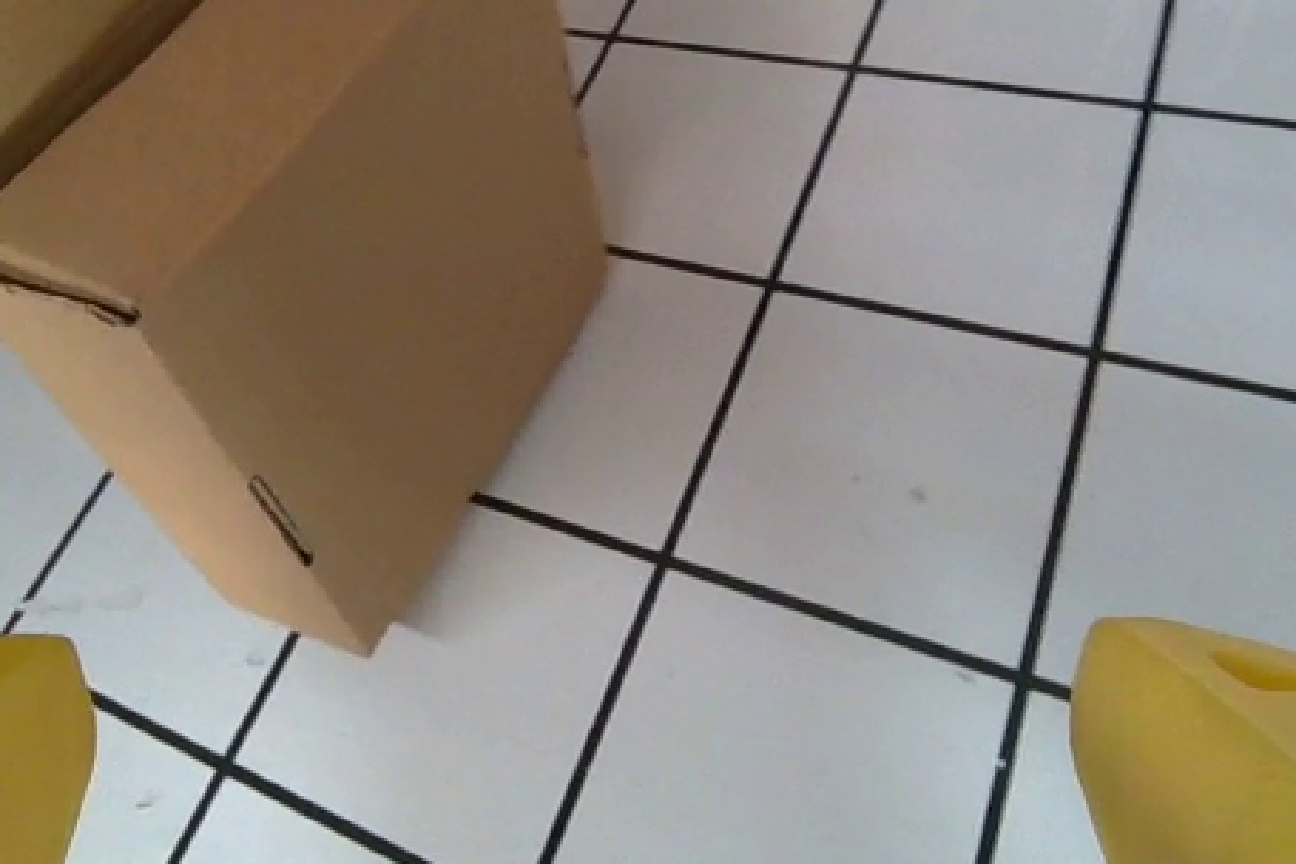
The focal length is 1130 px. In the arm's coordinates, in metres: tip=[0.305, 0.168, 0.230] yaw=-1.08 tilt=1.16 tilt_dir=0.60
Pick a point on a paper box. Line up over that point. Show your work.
Paper box: pixel (311, 220)
Going straight down, the gripper lands: below the image
Error right in the image ≈ -0.069 m
Error up in the image ≈ 0.123 m
Image right, in the arm's axes = (cos(yaw), sin(yaw)) = (cos(-1.08), sin(-1.08)) = (0.471, -0.882)
Image up, in the arm's axes = (-sin(yaw), cos(yaw)) = (0.882, 0.471)
Move = error right × image right + error up × image up = -0.069 × (0.471, -0.882) + 0.123 × (0.882, 0.471) = (0.076, 0.119) m
Target = tip + move = (0.305, 0.168) + (0.076, 0.119) = (0.381, 0.287) m
Length of the move = √(0.076² + 0.119²) = 0.141 m
Lined up already (within 0.02 m)? 0.141 ≥ 0.02, so no
